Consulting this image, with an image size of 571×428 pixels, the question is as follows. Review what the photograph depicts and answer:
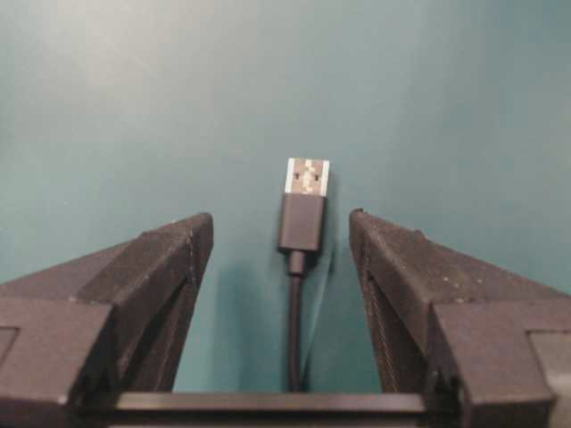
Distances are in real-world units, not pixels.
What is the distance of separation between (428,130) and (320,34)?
5.0cm

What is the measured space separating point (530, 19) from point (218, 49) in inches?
4.08

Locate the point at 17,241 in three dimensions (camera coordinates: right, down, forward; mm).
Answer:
(-82, 6, 179)

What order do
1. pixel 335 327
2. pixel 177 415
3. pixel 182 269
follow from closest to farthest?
1. pixel 177 415
2. pixel 182 269
3. pixel 335 327

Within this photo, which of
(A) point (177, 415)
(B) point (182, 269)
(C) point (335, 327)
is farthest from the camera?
(C) point (335, 327)

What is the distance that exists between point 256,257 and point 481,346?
0.338ft

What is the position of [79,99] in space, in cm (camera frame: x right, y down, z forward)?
(-6.7, -4.1, 19.4)

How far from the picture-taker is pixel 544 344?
0.07m

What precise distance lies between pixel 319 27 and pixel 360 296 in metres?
0.09

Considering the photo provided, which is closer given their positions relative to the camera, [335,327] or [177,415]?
[177,415]

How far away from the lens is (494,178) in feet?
0.57

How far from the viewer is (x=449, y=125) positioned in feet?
0.59

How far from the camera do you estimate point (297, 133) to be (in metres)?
0.18

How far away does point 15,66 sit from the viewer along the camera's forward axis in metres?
0.20

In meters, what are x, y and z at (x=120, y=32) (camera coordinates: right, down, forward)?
(-0.056, -0.066, 0.201)

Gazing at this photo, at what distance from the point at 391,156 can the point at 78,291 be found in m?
0.12

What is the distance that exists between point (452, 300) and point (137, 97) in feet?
0.46

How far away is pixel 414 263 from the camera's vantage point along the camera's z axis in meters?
0.11

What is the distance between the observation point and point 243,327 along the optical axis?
6.60 inches

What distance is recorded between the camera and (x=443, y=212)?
0.568ft

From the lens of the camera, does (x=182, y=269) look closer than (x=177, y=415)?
No

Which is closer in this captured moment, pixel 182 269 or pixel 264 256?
pixel 182 269

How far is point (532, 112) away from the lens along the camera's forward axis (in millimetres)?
180
